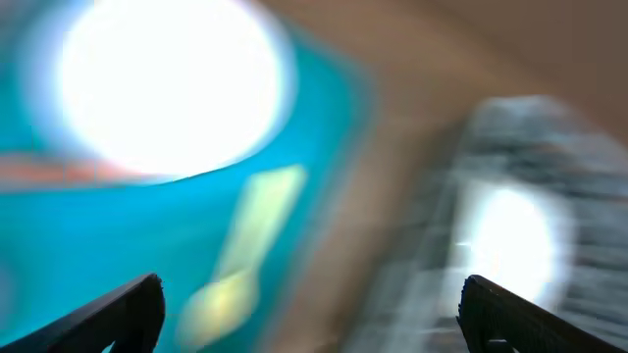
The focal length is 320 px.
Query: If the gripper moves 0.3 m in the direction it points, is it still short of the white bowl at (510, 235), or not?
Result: No.
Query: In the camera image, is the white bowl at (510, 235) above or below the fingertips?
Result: Above.
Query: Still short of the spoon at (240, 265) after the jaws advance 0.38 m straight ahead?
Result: No.
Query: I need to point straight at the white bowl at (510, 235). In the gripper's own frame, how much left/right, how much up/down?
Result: Right by 0.210 m / down by 0.126 m.
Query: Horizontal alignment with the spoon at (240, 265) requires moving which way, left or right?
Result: left
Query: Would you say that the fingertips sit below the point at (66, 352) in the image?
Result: No.
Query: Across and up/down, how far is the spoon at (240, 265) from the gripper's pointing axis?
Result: Left by 0.064 m / down by 0.122 m.
